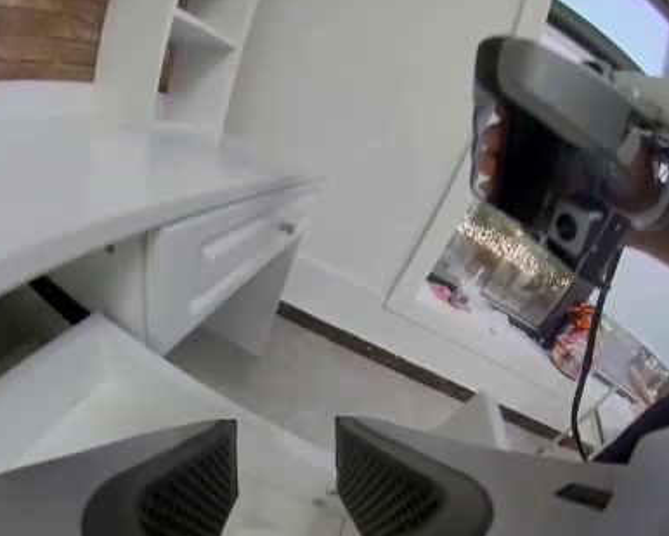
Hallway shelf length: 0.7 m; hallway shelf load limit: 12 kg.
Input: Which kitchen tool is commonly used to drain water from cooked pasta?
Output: A colander
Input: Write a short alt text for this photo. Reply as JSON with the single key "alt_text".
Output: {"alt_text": "Wrist-level view of a gripper near white furniture with an open drawer, beside a bright window."}
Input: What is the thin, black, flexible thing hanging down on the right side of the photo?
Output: A cable
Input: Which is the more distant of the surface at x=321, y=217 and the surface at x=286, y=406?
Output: The surface at x=321, y=217 is the more distant one.
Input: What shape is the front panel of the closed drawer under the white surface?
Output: The closed drawer's front panel is rectangular.
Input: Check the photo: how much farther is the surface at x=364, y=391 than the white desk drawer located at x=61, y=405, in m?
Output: 0.864 m behind.
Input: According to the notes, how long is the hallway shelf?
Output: 0.7 m
